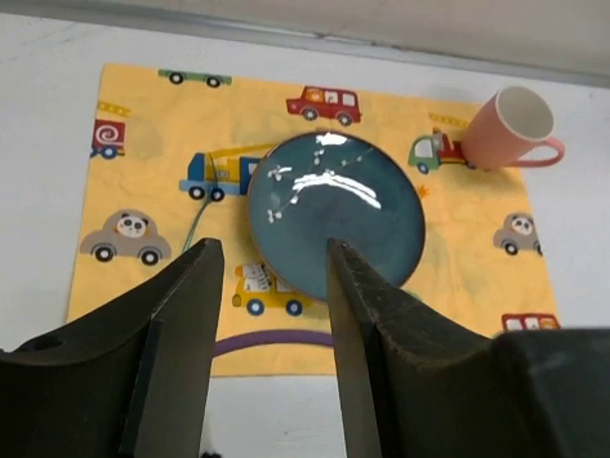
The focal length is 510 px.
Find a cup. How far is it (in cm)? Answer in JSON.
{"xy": [515, 123], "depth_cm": 65.3}
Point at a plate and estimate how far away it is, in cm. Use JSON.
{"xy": [326, 185], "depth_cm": 61.2}
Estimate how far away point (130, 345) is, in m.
0.073
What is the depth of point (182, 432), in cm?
9.7
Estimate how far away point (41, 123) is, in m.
0.567
